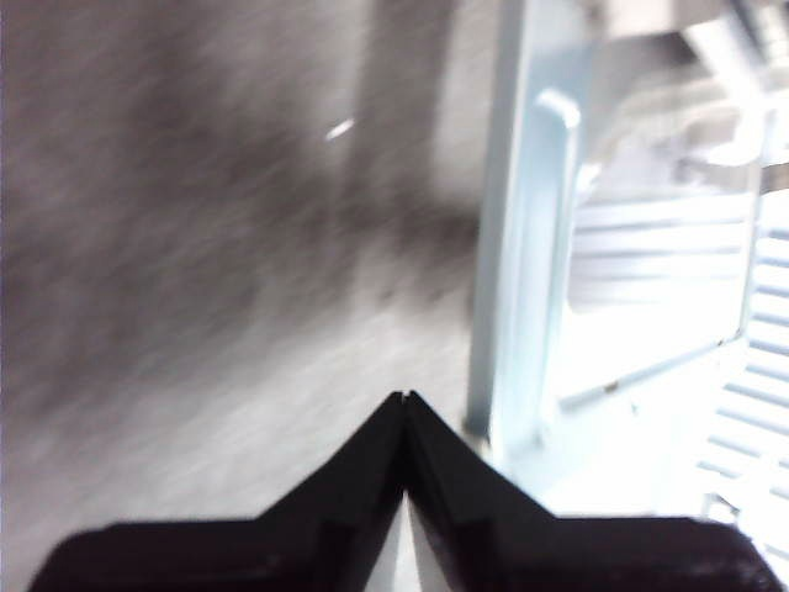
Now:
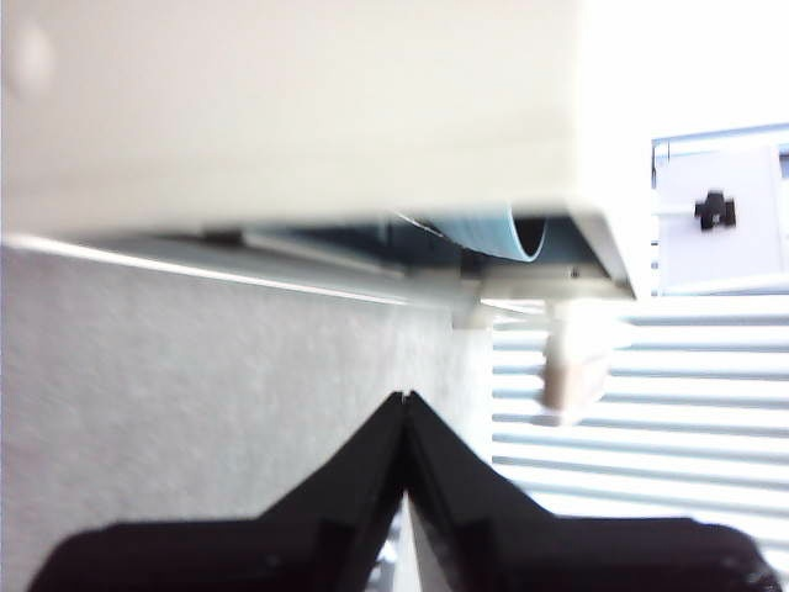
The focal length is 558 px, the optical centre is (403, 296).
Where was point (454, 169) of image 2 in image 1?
out of view
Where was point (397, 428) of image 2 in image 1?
on the gripper
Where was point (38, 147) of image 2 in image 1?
out of view
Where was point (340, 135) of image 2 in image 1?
out of view
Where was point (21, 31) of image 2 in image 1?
out of view
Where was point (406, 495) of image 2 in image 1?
on the gripper
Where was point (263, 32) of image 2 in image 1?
out of view
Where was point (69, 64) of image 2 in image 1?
out of view
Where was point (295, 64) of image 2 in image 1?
out of view
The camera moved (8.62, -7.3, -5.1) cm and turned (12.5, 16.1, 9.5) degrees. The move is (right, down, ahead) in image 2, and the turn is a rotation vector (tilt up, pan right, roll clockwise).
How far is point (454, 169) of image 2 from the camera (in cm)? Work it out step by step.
Same point in image 1: out of view, so can't triangulate
Depth ≈ 10.4 cm
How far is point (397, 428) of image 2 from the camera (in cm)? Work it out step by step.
Same point in image 1: it moves with the camera, so can't triangulate
Depth ≈ 10.9 cm
